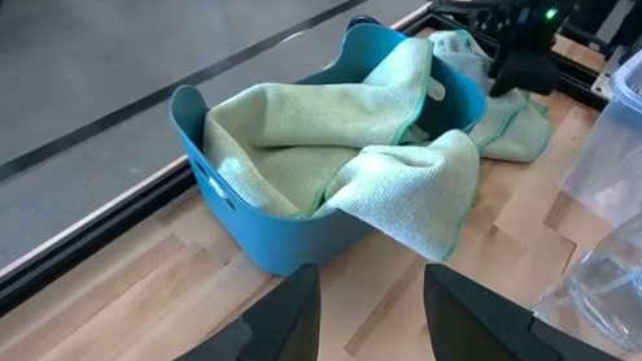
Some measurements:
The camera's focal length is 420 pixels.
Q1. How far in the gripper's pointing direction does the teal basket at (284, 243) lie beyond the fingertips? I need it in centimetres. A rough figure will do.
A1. 20 cm

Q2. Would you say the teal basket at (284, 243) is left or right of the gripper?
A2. Left

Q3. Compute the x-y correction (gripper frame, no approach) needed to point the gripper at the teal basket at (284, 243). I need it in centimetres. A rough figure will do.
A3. 5 cm to the left and 8 cm down

